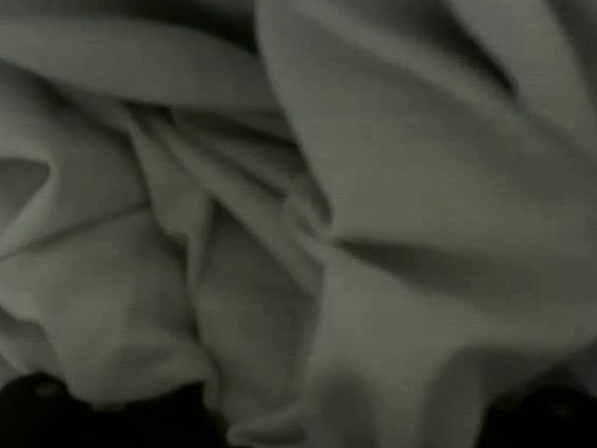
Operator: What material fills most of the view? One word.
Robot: Fabric
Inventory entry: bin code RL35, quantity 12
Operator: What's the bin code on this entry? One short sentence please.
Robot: The bin code is RL35.
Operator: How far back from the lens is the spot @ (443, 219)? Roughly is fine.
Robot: Roughly 11 cm from the viewpoint.
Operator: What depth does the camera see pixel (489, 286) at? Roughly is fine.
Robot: Estimated at 11 cm.
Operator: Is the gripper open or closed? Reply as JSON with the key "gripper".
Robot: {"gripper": "open"}
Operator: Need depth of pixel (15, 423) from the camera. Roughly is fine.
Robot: Somewhere near 11 cm.
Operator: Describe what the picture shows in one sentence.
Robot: A dim close-up of crumpled, greyish fabric with deep folds, with dark gripper parts at the bottom left and bottom right corners.
